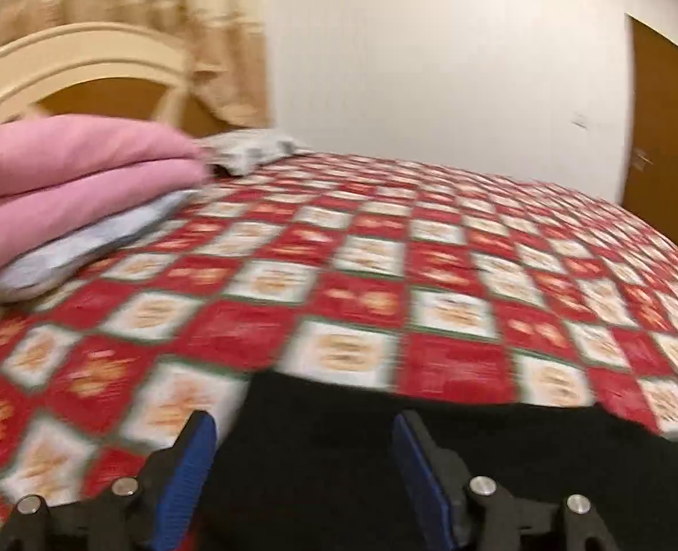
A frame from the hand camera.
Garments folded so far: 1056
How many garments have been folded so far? 1056 garments
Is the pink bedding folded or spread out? The pink bedding is folded.
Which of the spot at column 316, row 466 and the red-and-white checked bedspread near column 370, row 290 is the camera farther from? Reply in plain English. It would be the red-and-white checked bedspread near column 370, row 290.
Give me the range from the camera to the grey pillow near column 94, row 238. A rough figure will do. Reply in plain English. Depth: 418 millimetres.
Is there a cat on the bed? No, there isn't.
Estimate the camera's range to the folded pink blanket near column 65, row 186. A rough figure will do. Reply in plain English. Maybe 371 millimetres.
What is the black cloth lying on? the checked bedspread
